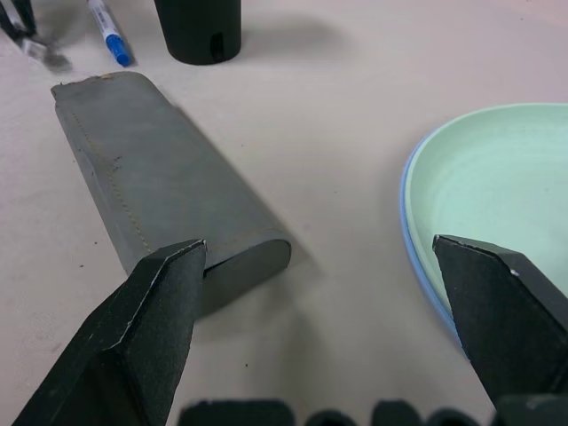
- point (x=356, y=304) distance to camera (cm): 13.8
- camera range to point (x=233, y=177) (cm): 14.9
- farther one between point (x=374, y=206) and point (x=78, y=76): point (x=78, y=76)
- lens-to-point (x=250, y=363) distance (cm): 12.3
- viewer distance to point (x=447, y=216) (cm): 16.2
- point (x=325, y=297) z-depth (cm): 13.9
- true distance point (x=233, y=177) to point (x=325, y=297) (cm): 6.2
